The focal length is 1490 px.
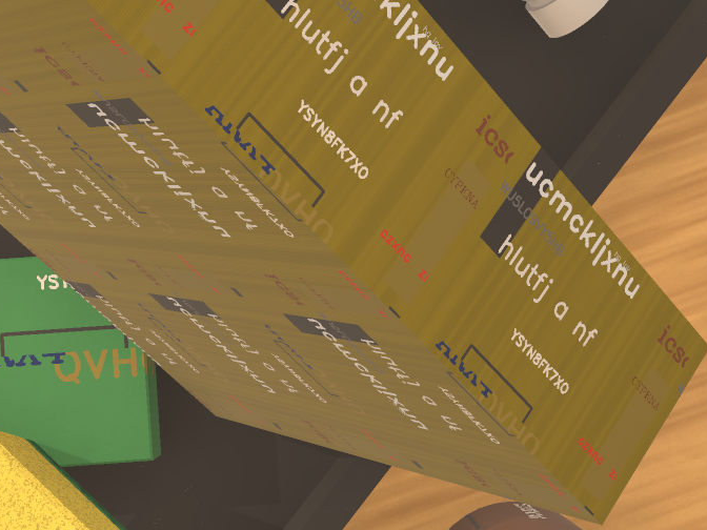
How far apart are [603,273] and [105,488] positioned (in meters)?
0.247

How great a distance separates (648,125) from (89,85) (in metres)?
0.219

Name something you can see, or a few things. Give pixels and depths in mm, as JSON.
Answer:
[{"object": "box", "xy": [33, 365], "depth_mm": 514}]

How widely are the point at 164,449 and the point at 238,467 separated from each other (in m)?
0.028

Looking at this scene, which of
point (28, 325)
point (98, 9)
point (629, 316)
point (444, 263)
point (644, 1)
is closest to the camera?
point (98, 9)

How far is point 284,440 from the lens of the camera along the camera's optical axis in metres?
0.544

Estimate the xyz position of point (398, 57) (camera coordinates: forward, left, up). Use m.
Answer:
(0.324, -0.010, 0.045)

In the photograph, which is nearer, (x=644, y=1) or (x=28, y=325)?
(x=28, y=325)

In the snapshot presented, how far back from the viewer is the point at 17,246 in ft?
1.786

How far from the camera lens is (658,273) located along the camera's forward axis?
55.3 cm

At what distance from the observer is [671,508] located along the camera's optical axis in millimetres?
549

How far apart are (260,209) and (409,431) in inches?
3.92

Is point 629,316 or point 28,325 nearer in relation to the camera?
point 629,316

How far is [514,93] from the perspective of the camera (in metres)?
0.552

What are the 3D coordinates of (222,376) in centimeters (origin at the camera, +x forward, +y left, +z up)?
(47.3, 4.1, -3.5)

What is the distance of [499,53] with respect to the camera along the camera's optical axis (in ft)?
1.812

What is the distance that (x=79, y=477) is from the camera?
0.541 m

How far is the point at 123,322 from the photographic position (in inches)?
19.38
